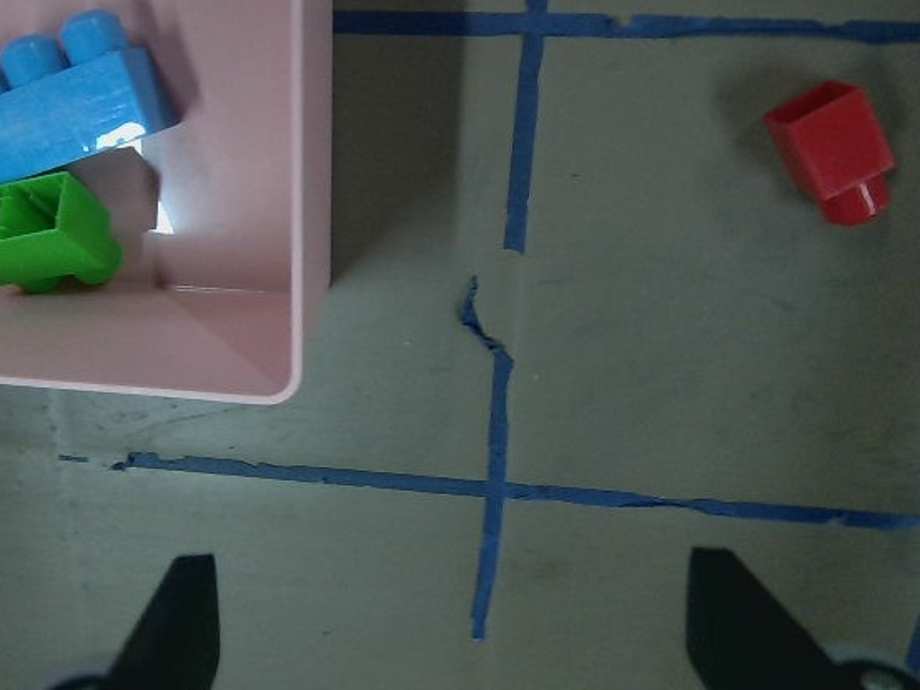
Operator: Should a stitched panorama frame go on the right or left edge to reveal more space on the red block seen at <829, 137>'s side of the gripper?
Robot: Right
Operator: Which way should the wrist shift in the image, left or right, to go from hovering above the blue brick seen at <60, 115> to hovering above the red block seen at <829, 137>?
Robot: Right
